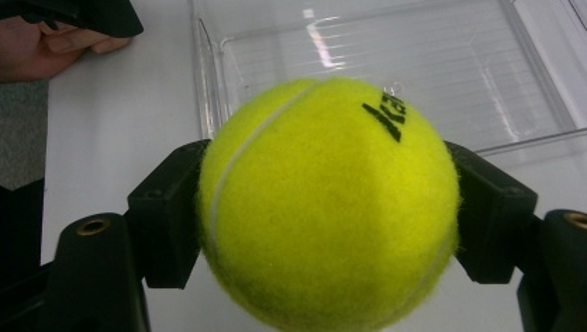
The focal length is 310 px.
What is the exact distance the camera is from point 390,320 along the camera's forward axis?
0.071 m

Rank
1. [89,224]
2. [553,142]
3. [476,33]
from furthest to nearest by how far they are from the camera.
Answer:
[476,33]
[553,142]
[89,224]

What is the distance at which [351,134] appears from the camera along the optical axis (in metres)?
0.068

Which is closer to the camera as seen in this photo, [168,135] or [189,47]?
[168,135]

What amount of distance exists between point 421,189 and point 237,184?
41mm

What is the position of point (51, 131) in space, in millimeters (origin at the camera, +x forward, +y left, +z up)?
(236, 188, 27)

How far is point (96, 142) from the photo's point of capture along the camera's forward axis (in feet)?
0.763

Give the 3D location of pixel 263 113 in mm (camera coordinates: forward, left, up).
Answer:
(74, 7, 13)

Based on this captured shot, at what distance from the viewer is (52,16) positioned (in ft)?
0.433

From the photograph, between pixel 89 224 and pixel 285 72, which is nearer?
pixel 89 224

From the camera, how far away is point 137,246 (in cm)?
7.2

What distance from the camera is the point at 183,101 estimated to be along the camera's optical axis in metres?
0.240

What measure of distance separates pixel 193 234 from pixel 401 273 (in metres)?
0.053

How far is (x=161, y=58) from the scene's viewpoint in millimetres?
254

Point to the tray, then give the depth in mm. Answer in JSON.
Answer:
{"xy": [420, 66], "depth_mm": 244}

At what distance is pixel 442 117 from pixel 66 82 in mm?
301

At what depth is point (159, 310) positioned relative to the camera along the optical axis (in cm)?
19.6

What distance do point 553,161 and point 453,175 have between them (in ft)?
0.666
